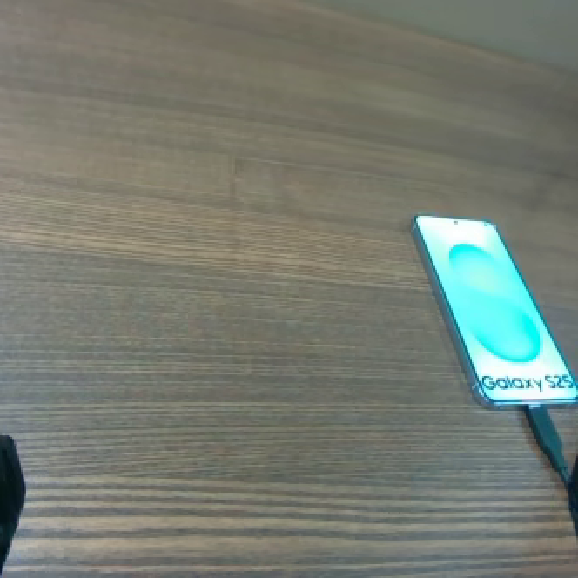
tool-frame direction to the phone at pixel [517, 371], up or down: down
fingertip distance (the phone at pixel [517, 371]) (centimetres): 26.7
